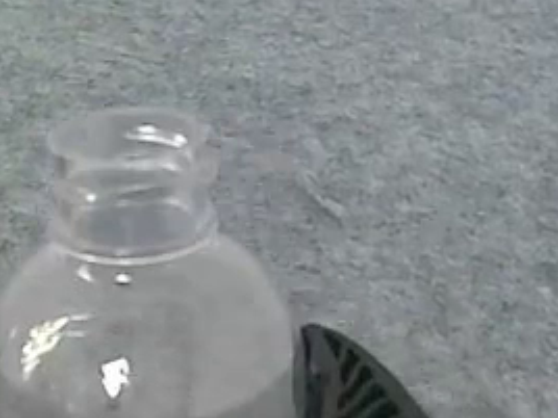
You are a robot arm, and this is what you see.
1. Looking at this photo, what's the depth of point x=144, y=15?
(a) 0.186 m
(b) 0.375 m
b
2. If you measured straight from point x=30, y=209 to point x=421, y=360 with a ruler, what would you get?
(a) 0.505 m
(b) 1.000 m
(c) 0.255 m
(d) 0.129 m
d
3. Is point x=494, y=161 farther from the camera than point x=546, y=369?
(a) No
(b) Yes
b
4. So how far away from us is point x=498, y=394 in this picture?
(a) 0.272 m
(b) 0.445 m
a
5. Where along the depth axis is point x=421, y=360, counting from the camera?
(a) 1.071 m
(b) 0.545 m
(c) 2.106 m
(d) 0.277 m
d
